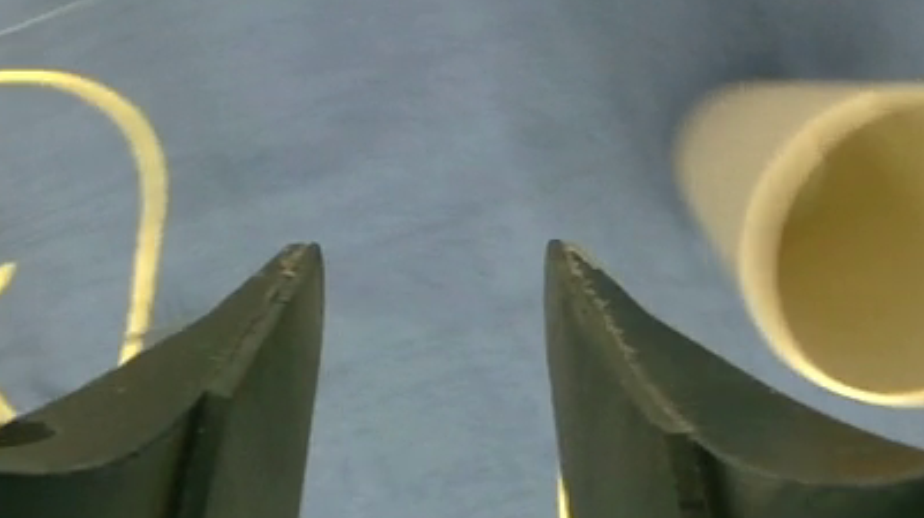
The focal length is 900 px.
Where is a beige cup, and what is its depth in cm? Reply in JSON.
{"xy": [839, 194], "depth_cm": 33.4}
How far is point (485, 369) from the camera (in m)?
0.37
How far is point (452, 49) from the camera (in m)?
0.35
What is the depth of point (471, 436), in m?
0.38
